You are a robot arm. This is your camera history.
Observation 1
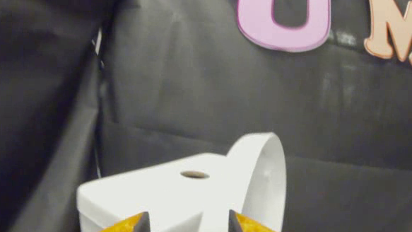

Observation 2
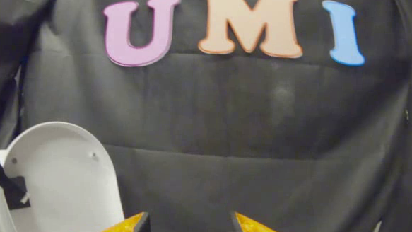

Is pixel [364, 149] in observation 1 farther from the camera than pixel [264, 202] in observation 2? No.
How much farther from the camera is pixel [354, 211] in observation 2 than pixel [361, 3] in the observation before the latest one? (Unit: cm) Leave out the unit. 13.3
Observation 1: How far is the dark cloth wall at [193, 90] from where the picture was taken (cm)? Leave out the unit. 62.1
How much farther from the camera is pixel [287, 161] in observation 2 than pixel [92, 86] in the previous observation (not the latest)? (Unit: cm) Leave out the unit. 10.1
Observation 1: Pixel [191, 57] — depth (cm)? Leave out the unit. 62.5
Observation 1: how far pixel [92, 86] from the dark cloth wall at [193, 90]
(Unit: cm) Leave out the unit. 28.3
